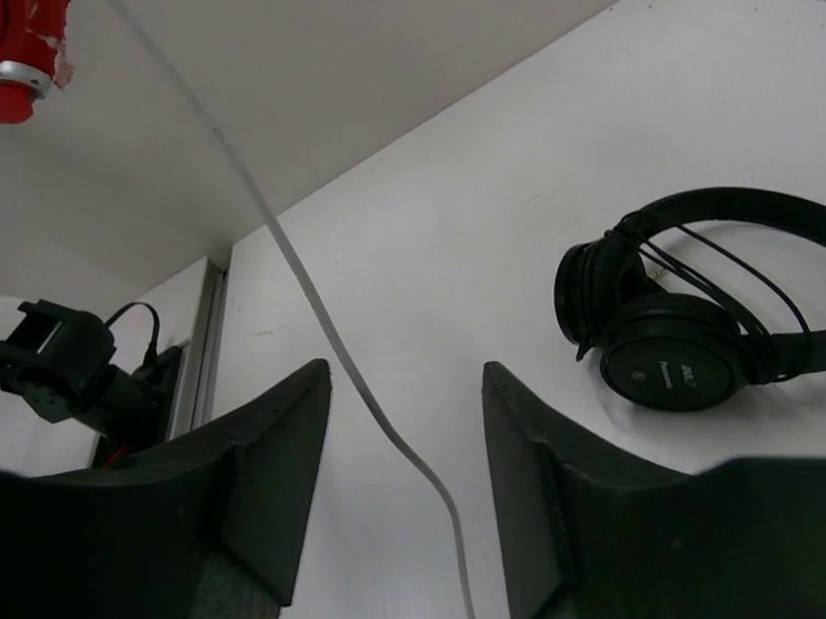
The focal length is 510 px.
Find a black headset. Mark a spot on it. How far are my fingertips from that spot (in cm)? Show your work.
Where the fingertips would meet: at (404, 371), depth ≈ 14.9 cm
Black headset: at (678, 353), depth ≈ 24.6 cm
Ahead = object depth - fingertip depth = 24.6 - 14.9 = 9.7 cm
Right of the fingertips ≈ 13.0 cm
Down from the fingertips ≈ 0.4 cm
Distance = sqrt(ahead^2 + right^2 + down^2) = sqrt(9.7^2 + 13.0^2 + 0.4^2) = 16.2 cm
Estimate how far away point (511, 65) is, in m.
0.700
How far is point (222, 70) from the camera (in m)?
0.626
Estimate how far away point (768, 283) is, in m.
0.302
